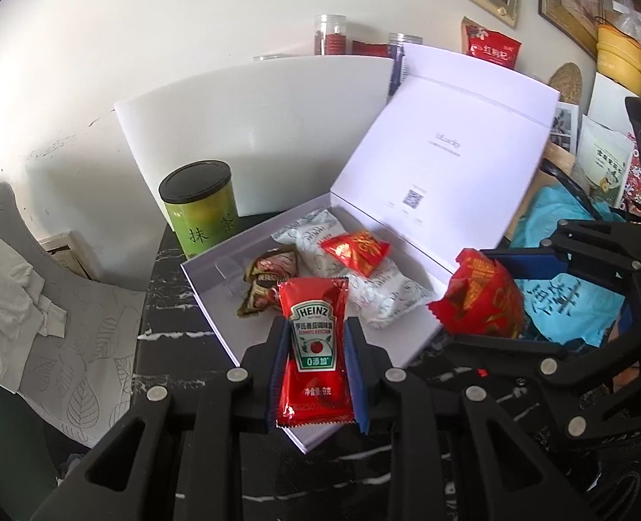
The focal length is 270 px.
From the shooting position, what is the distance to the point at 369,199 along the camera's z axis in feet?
1.082

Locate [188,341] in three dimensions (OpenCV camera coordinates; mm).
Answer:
(-148, 92, 267)

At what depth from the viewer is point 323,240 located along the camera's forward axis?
313 millimetres

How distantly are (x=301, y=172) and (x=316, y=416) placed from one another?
0.331 meters

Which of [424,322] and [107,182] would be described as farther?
[107,182]

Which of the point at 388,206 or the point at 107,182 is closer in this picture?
the point at 388,206

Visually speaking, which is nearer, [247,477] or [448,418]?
[448,418]

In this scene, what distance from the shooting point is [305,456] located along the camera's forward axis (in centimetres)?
19.2

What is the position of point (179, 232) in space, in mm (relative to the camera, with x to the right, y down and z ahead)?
(-161, -31, 277)

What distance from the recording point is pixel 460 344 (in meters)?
0.096

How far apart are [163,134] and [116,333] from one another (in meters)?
0.573

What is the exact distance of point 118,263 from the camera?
65.9 centimetres

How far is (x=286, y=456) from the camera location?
0.628 feet

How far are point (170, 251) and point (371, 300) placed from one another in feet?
0.985

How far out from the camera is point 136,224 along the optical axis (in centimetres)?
58.8

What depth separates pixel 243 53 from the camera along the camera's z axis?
0.381 m

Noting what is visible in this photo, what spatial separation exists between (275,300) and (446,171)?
239 millimetres

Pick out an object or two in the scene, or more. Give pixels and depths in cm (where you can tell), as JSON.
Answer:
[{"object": "turquoise bag", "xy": [566, 285]}, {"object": "brown snack packet", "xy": [266, 287], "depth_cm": 26.0}, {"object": "green tea tin", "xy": [201, 206], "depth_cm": 25.4}, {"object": "small red packet", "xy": [356, 249], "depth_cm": 27.8}, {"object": "open white box", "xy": [220, 316], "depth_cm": 28.6}, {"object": "box lid", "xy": [447, 162], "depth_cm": 27.7}]
